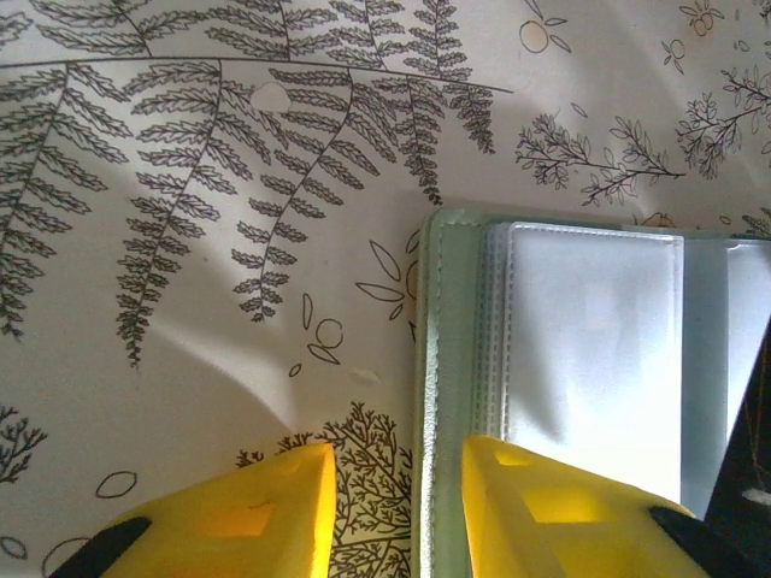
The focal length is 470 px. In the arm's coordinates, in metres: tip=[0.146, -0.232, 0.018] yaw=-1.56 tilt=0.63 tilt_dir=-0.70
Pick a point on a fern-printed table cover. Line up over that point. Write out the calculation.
Fern-printed table cover: pixel (225, 169)
Going straight down, the gripper lands at: (385, 451)
Error right in the picture ≈ -0.031 m
Error up in the picture ≈ 0.057 m
Picture right, in the arm's axes = (cos(yaw), sin(yaw)) = (cos(-1.56), sin(-1.56)) = (0.011, -1.000)
Picture up, in the arm's axes = (-sin(yaw), cos(yaw)) = (1.000, 0.011)
Move = error right × picture right + error up × picture up = -0.031 × (0.011, -1.000) + 0.057 × (1.000, 0.011) = (0.057, 0.032) m
Goal = tip + move = (0.146, -0.232) + (0.057, 0.032) = (0.203, -0.200) m
Distance to move = √(0.057² + 0.032²) = 0.065 m
Lined up before the move (within 0.02 m)? 0.065 ≥ 0.02, so no
